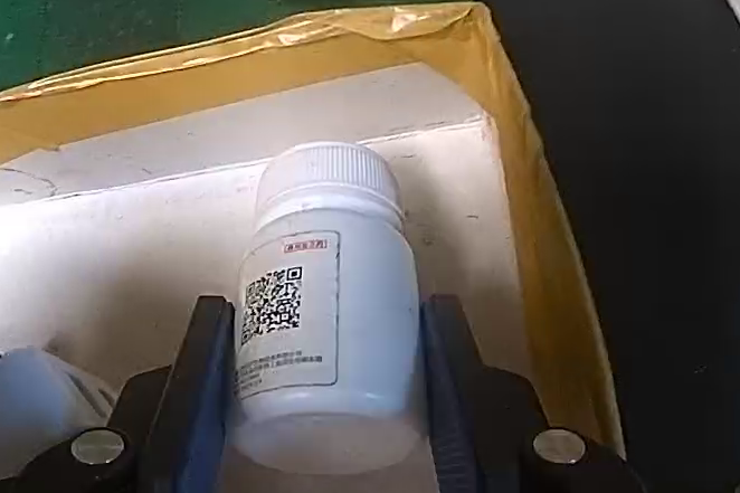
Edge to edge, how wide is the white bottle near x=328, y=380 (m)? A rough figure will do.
0.03
